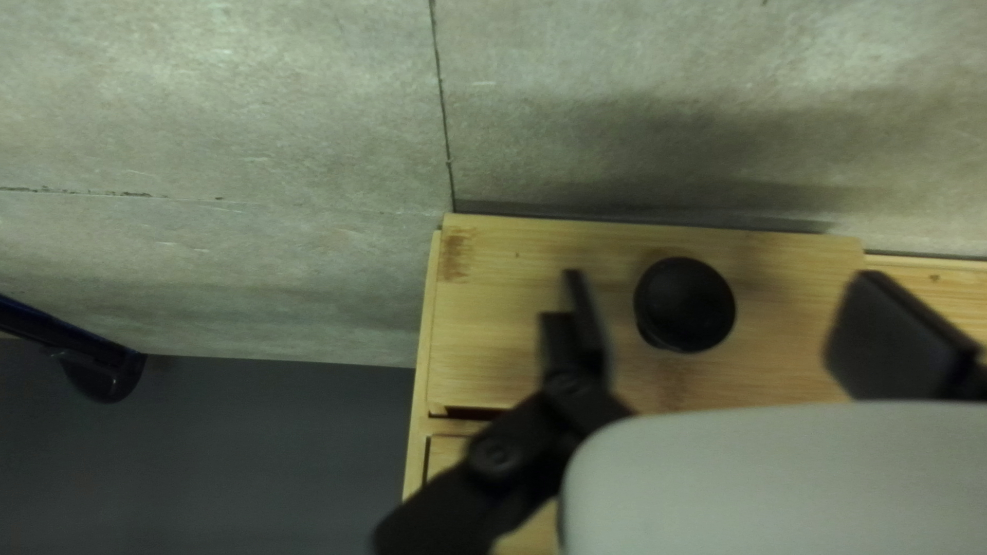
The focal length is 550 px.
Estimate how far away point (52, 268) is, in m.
0.308
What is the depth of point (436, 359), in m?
0.196
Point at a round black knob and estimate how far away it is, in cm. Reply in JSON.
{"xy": [683, 295], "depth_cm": 18.9}
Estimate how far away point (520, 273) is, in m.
0.204
